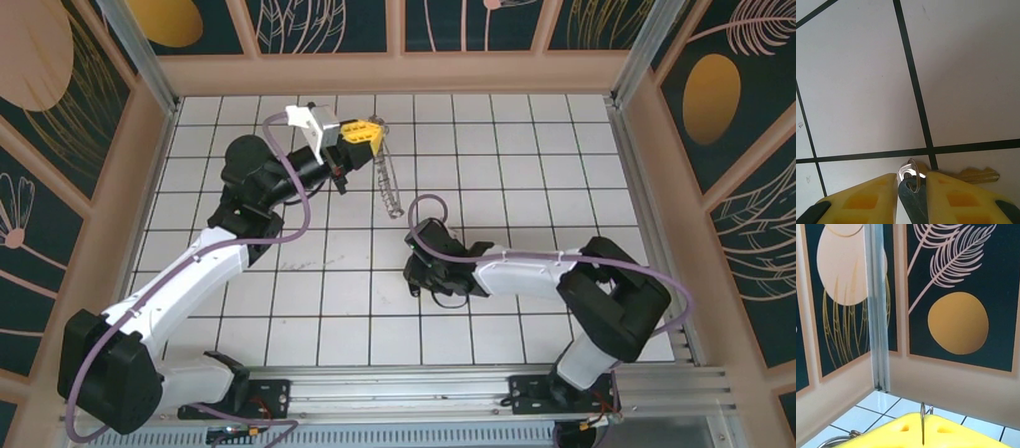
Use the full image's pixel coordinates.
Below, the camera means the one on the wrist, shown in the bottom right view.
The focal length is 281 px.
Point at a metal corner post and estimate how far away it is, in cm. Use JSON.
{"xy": [875, 269], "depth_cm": 82.9}
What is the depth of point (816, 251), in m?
0.653
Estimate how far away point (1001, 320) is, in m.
0.726
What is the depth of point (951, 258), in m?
0.740
